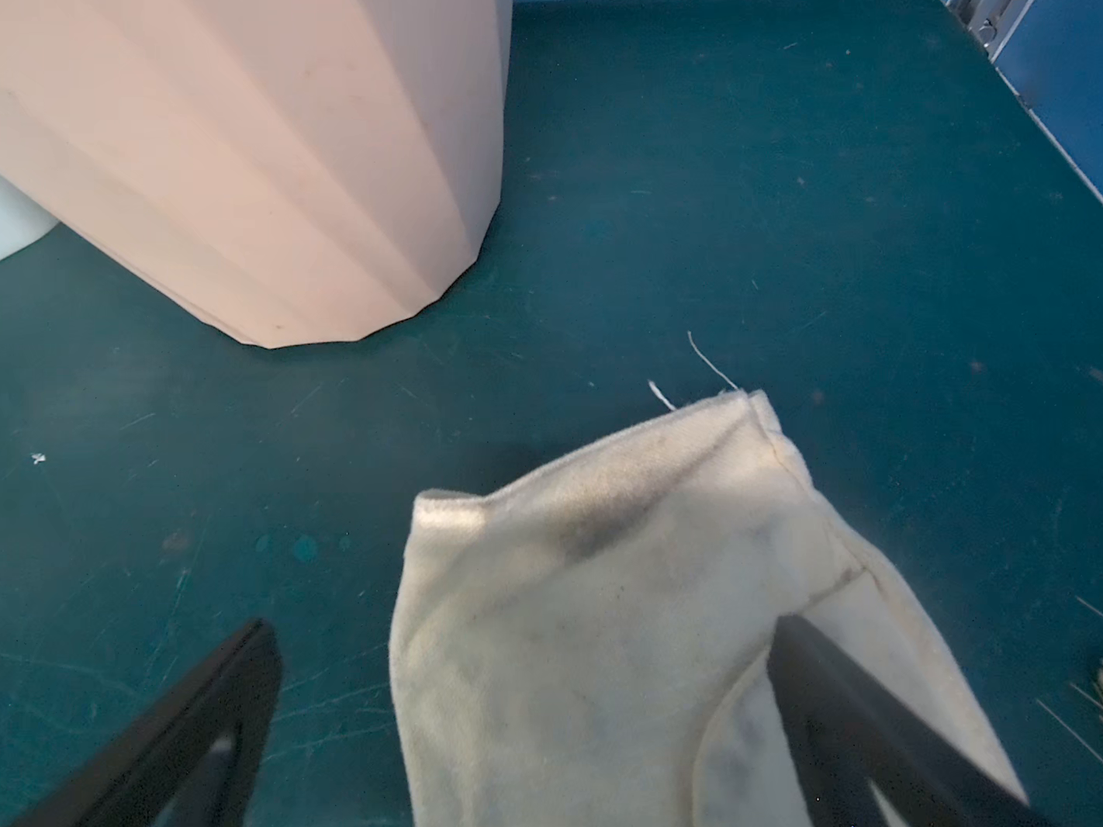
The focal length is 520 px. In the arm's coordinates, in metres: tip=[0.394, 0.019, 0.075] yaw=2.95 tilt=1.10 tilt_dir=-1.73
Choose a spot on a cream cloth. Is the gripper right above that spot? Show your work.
Cream cloth: pixel (617, 607)
Spot straight below the gripper: (547, 704)
Gap right in the image: about 0.021 m
Gap up in the image: about 0.022 m
Image right, in the arm's axes = (cos(yaw), sin(yaw)) = (cos(2.95), sin(2.95)) = (-0.982, 0.190)
Image up, in the arm's axes = (-sin(yaw), cos(yaw)) = (-0.190, -0.982)
Move = gap right * image right + gap up * image up = 0.021 * (-0.982, 0.190) + 0.022 * (-0.190, -0.982) = (-0.025, -0.018) m
Goal = tip + move = (0.394, 0.019) + (-0.025, -0.018) = (0.369, 0.001) m
Distance to move = sqrt((-0.025)^2 + (-0.018)^2) = 0.031 m
Lined up (within 0.02 m)? 0.031 >= 0.02, so no
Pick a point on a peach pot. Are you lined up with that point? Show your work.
Peach pot: pixel (254, 124)
Spot straight below the gripper: (547, 704)
Gap right in the image: about -0.067 m
Gap up in the image: about 0.106 m
Image right, in the arm's axes = (cos(yaw), sin(yaw)) = (cos(2.95), sin(2.95)) = (-0.982, 0.190)
Image up, in the arm's axes = (-sin(yaw), cos(yaw)) = (-0.190, -0.982)
Move = gap right * image right + gap up * image up = -0.067 * (-0.982, 0.190) + 0.106 * (-0.190, -0.982) = (0.046, -0.117) m
Goal = tip + move = (0.394, 0.019) + (0.046, -0.117) = (0.440, -0.098) m
Distance to move = sqrt(0.046^2 + (-0.117)^2) = 0.126 m
Lined up (within 0.02 m)? 0.126 >= 0.02, so no
